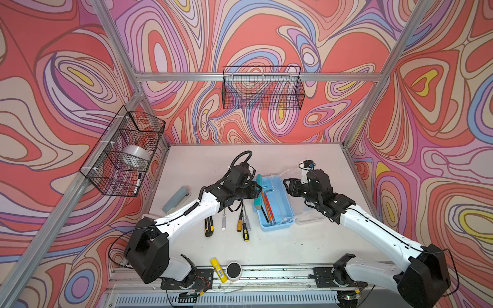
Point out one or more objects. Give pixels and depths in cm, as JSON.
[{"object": "yellow black screwdriver", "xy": [245, 233], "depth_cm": 85.1}, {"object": "black white tape roll", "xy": [234, 269], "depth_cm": 72.3}, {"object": "grey duct tape roll", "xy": [137, 151], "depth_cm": 75.1}, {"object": "yellow glue stick", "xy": [221, 273], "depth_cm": 74.2}, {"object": "aluminium mounting rail", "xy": [244, 287], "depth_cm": 73.7}]
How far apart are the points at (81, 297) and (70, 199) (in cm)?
34.2
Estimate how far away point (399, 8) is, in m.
0.74
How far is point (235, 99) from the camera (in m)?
1.05
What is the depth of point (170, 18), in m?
0.77
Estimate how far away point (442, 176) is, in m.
0.65
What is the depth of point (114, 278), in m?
0.76
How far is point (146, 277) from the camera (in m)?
0.41
